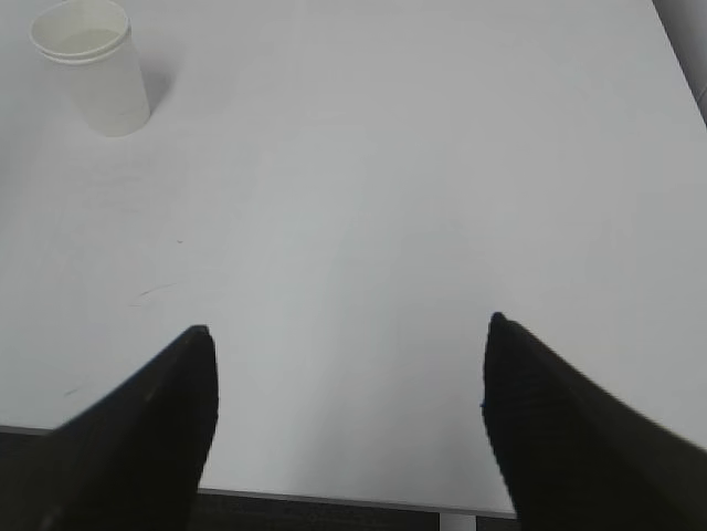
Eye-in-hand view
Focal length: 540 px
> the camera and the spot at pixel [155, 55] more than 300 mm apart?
Yes
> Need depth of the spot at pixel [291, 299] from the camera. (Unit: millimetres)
Approximately 371 mm.
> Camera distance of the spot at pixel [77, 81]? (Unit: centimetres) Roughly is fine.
Roughly 40 cm from the viewpoint.
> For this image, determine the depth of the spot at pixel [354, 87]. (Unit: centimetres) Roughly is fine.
Maybe 49 cm.
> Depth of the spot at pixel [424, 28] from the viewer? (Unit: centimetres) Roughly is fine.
Somewhere near 55 cm.
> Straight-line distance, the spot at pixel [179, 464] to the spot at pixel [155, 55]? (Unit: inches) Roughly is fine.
approx 19 in
